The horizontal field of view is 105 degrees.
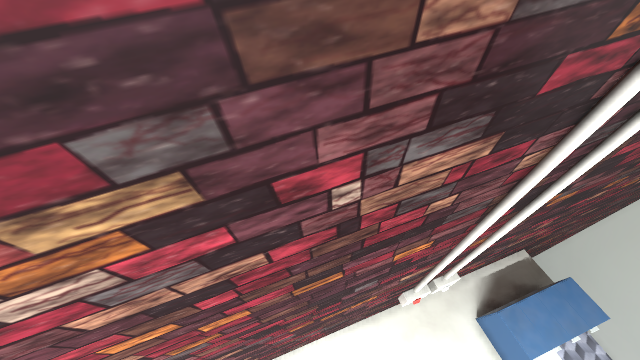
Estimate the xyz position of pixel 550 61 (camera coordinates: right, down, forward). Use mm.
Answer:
(149, -77, 160)

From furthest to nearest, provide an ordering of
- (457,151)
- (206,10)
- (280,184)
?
1. (457,151)
2. (280,184)
3. (206,10)

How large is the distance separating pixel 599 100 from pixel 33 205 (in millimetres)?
408

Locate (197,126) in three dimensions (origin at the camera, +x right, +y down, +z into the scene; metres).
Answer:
(-0.054, -0.023, 0.108)

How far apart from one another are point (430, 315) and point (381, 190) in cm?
98.8

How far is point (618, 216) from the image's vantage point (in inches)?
54.47

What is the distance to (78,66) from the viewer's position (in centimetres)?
7.8

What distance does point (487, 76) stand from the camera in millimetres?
150

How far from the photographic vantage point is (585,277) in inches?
65.03

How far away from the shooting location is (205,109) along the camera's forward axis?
10.4 centimetres

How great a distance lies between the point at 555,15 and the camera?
0.432ft

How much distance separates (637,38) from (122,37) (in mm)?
307

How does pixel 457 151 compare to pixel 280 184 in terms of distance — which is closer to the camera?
pixel 280 184

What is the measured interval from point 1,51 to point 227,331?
43.1 centimetres

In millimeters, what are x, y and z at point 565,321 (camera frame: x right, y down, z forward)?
(787, 454, 792)

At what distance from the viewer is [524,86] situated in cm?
17.1

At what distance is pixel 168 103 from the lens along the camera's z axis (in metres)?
0.097

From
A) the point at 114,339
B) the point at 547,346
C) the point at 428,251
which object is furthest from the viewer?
the point at 547,346

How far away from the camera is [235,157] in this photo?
12.9 centimetres

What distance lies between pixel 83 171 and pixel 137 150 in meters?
0.024

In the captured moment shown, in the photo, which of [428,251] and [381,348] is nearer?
[428,251]

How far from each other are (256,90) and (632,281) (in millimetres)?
2326

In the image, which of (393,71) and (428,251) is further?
(428,251)
